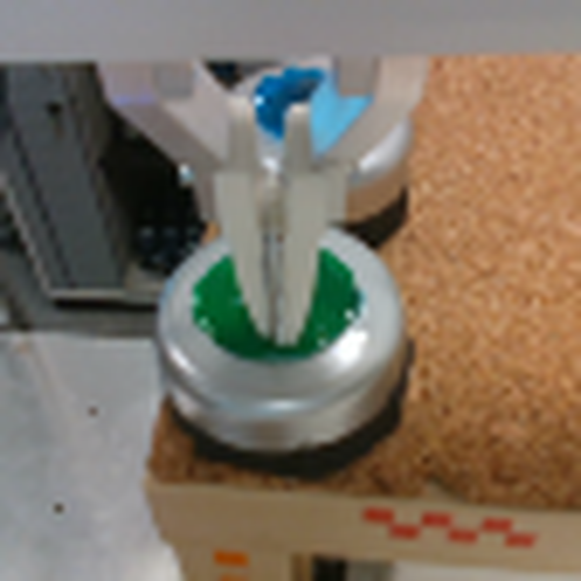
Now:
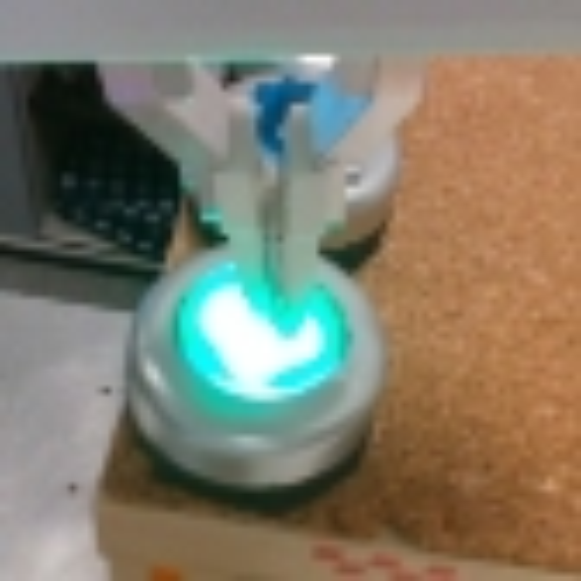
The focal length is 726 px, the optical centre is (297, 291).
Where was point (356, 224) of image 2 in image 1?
[373, 196]
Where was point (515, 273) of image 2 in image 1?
[549, 227]
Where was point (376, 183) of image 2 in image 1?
[388, 152]
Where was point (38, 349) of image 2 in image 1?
[125, 387]
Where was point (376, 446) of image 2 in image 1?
[416, 405]
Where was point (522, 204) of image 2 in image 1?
[552, 159]
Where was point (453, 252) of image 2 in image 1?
[482, 214]
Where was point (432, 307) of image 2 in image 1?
[463, 269]
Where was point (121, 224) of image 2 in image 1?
hidden
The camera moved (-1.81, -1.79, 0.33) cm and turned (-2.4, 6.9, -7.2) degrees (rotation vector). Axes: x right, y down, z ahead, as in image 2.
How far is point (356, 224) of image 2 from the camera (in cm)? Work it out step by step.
Same point in image 1: (373, 196)
Lens distortion: small
With the camera's turn undone = (373, 196) rotated by (2.4, -6.9, 7.2) degrees = (299, 170)
Disparity in x = 299 - 356 = -57 px
Pixels from centre = 299 - 297 = 2 px
Depth = (focal length · move right - pixels from centre · move ahead) / disparity = (726 · (-1.81) - 2 · 0.33) / (-57) = (-1314.06 - 0.66) / (-57) = -1314.72 / (-57) = 23.1 cm
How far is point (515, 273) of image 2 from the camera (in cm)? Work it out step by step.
Same point in image 1: (549, 227)
Lens distortion: small
With the camera's turn undone = (549, 227) rotated by (2.4, -6.9, 7.2) degrees = (463, 225)
Disparity in x = 463 - 515 = -52 px
Pixels from centre = 463 - 297 = 166 px
Depth = (focal length · move right - pixels from centre · move ahead) / disparity = (726 · (-1.81) - 166 · 0.33) / (-52) = (-1314.06 - 54.78) / (-52) = -1368.84 / (-52) = 26.3 cm
